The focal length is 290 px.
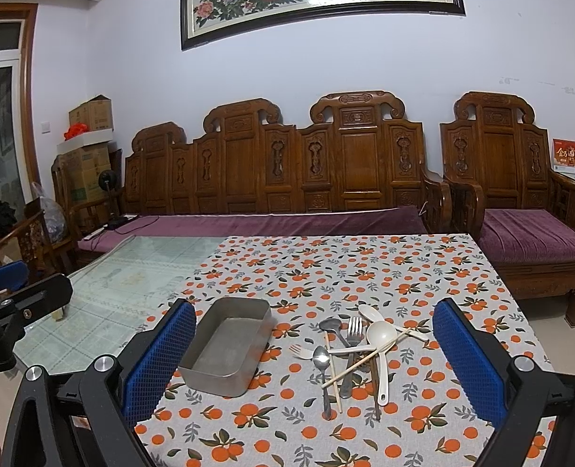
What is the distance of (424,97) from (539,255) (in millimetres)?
1030

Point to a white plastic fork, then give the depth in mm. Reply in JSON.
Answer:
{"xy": [304, 352], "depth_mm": 488}

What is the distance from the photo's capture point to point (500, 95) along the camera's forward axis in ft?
3.81

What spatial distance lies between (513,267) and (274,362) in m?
0.93

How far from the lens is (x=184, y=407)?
1.269ft

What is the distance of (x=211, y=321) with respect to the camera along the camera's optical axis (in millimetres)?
557

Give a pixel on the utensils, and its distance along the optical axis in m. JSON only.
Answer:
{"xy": [355, 352], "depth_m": 0.467}

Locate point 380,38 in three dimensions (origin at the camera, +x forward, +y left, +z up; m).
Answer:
(1.299, -0.494, 1.087)

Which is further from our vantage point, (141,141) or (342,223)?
(141,141)

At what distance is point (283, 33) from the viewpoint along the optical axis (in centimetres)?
144.1

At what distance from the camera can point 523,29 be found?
0.96m

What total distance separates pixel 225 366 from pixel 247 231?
0.99 metres

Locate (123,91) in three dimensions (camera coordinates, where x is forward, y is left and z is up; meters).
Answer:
(1.902, 1.375, 1.131)

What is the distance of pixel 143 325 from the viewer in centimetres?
60.1

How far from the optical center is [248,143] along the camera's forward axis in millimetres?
1694

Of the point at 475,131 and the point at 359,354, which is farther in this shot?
the point at 475,131

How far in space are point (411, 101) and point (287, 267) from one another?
47.54 inches

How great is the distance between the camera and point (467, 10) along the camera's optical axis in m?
1.05

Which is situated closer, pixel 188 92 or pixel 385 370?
pixel 385 370
